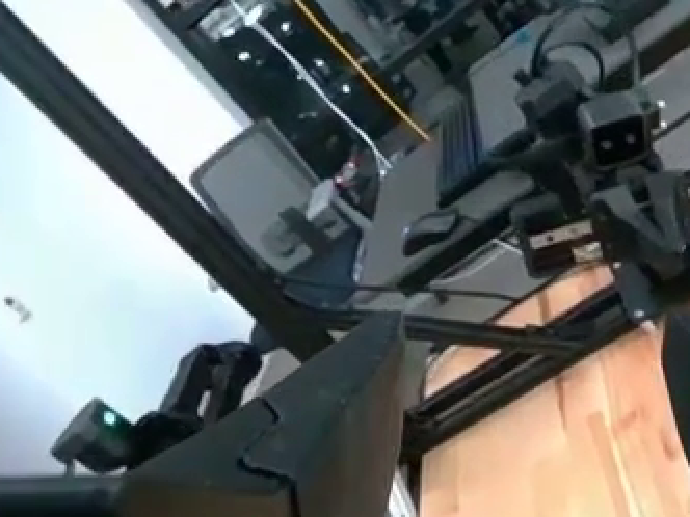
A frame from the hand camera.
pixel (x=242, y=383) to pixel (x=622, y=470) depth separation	475 mm
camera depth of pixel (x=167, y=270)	3377 mm
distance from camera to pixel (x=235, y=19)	3674 mm
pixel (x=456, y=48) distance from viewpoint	3500 mm
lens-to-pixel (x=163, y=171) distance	687 mm
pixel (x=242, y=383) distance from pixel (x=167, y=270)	2437 mm
